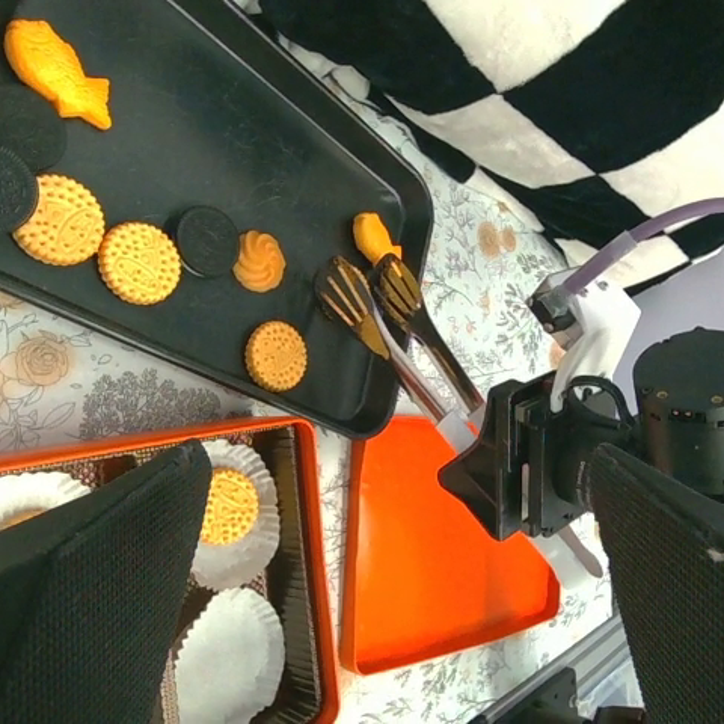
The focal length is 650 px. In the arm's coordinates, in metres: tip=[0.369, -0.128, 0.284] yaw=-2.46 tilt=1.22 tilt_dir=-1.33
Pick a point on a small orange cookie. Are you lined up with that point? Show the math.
Small orange cookie: at (374, 237)
Spot straight below the gripper: (38, 455)
Gap right in the picture ≈ 0.250 m
Gap up in the picture ≈ 0.178 m
Picture right, in the arm's axes = (cos(yaw), sin(yaw)) = (cos(-2.46), sin(-2.46)) = (-0.777, -0.630)
Picture up, in the arm's axes = (-sin(yaw), cos(yaw)) = (0.630, -0.777)
Move = gap right * picture right + gap up * picture up = 0.250 * (-0.777, -0.630) + 0.178 * (0.630, -0.777) = (-0.082, -0.296) m
Goal = tip + move = (0.369, -0.128) + (-0.082, -0.296) = (0.287, -0.424) m
Distance to move = sqrt((-0.082)^2 + (-0.296)^2) = 0.307 m
Lined up (within 0.02 m)? 0.307 >= 0.02, so no
